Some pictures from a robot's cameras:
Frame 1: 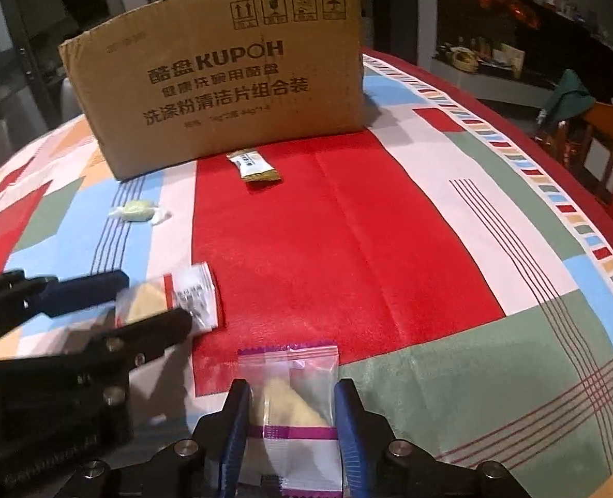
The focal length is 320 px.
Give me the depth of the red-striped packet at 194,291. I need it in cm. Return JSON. {"answer_cm": 15.7}
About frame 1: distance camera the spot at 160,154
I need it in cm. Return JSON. {"answer_cm": 25.3}
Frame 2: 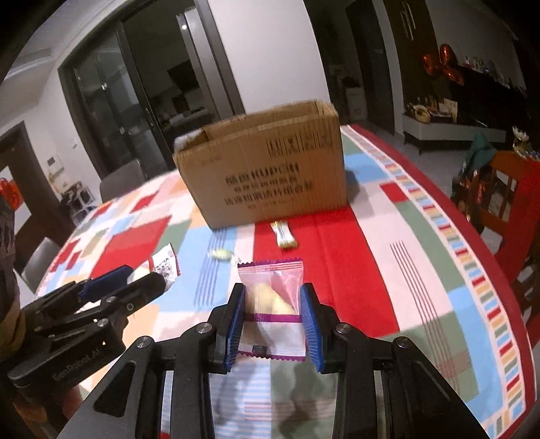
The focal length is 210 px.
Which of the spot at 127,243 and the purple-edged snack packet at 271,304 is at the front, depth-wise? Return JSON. {"answer": "purple-edged snack packet at 271,304"}
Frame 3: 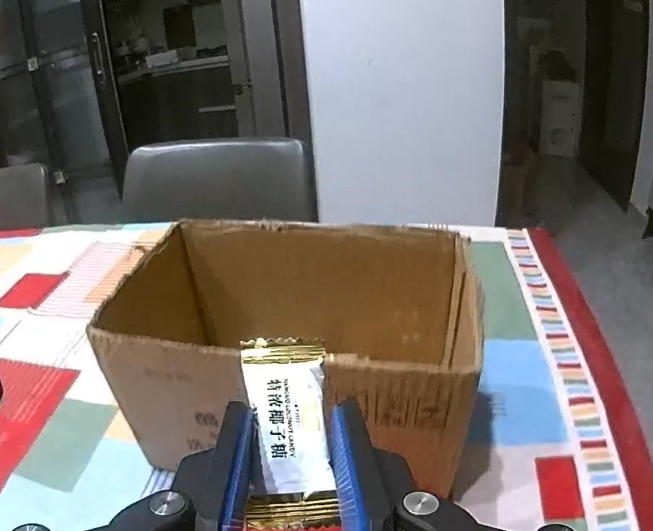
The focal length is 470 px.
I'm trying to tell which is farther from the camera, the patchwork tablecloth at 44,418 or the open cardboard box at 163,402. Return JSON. {"answer": "patchwork tablecloth"}
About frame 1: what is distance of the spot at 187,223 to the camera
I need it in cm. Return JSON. {"answer_cm": 20.6}
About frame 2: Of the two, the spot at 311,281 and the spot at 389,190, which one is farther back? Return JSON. {"answer": "spot at 389,190"}
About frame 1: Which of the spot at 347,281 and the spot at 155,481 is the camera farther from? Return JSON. {"answer": "spot at 347,281"}
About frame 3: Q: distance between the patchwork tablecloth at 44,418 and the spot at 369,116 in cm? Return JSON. {"answer_cm": 122.2}
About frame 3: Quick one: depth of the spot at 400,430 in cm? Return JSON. {"answer_cm": 24.3}
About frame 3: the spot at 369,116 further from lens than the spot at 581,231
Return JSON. {"answer": false}
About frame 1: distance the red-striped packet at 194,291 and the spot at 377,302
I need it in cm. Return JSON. {"answer_cm": 9.3}
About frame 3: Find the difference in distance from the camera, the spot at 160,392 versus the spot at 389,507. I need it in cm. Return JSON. {"answer_cm": 19.1}
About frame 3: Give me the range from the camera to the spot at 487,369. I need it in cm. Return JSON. {"answer_cm": 42.0}
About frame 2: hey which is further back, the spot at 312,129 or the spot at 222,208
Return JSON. {"answer": "spot at 222,208"}
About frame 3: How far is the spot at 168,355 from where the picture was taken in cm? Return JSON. {"answer_cm": 24.7}
